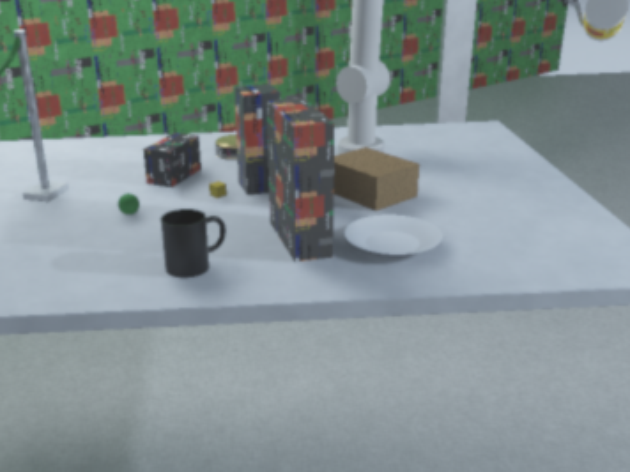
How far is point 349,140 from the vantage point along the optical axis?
159.2 cm

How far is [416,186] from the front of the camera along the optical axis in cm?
139.0

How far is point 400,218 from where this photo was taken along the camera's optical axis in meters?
1.263

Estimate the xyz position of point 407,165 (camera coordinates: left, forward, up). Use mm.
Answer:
(-166, 1367, 128)

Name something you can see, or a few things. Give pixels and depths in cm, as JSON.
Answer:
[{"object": "bottle", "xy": [604, 13], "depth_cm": 117.3}, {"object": "box", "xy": [301, 177], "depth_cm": 109.5}, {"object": "mug", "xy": [188, 241], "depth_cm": 107.6}]

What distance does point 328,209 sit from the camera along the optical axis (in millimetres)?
1129

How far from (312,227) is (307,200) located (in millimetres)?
45

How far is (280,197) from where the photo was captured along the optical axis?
1187 mm

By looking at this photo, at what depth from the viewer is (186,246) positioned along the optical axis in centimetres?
107.9

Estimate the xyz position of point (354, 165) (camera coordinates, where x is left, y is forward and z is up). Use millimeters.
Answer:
(-70, 1369, 129)

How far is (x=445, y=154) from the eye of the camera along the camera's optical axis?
1.628 metres

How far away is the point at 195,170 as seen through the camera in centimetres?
152.5
